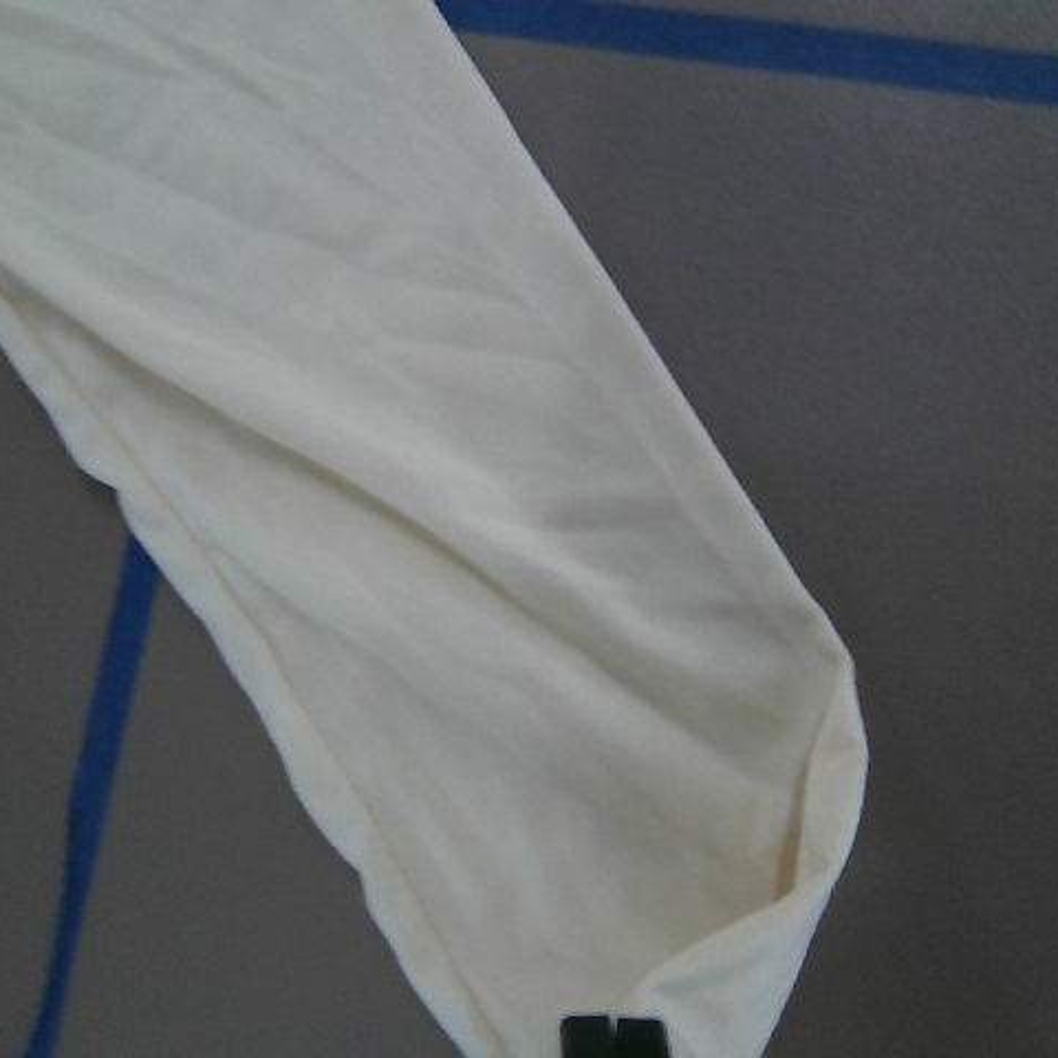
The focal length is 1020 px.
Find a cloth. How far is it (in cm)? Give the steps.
Location: (261, 241)
Edges: (183, 596), (620, 302)
Apparent span = √((620 - 183)² + (596 - 302)²) = 527 px
Physical span ≈ 12.2 cm
Distance = focal length · physical span / apparent span = 1020 · 12.2 / 527 = 23.6 cm
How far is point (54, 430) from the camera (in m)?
0.260
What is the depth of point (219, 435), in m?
0.237
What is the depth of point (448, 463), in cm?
22.6
